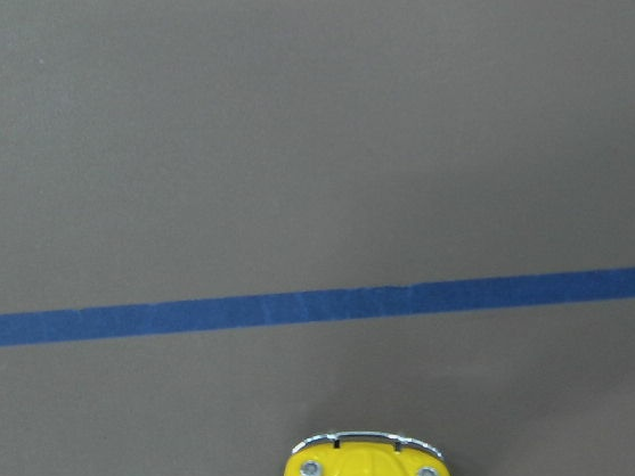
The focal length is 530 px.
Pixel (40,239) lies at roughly 18 centimetres from the camera.
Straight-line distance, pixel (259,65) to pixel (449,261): 10 centimetres.
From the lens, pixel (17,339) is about 17 centimetres away.
